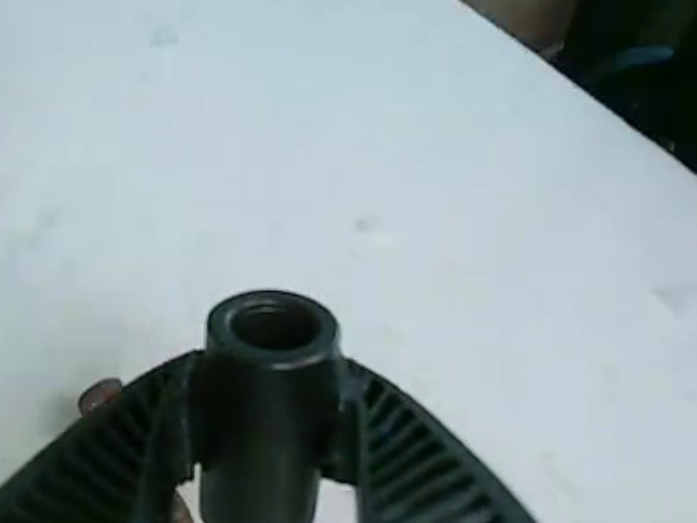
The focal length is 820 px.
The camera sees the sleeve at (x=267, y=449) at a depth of 0.120 meters.
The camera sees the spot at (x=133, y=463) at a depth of 0.103 meters.
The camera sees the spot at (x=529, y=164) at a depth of 0.407 meters.
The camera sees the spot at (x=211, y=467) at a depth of 0.126 meters.
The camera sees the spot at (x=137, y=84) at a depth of 0.364 meters.
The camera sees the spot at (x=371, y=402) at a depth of 0.123 meters.
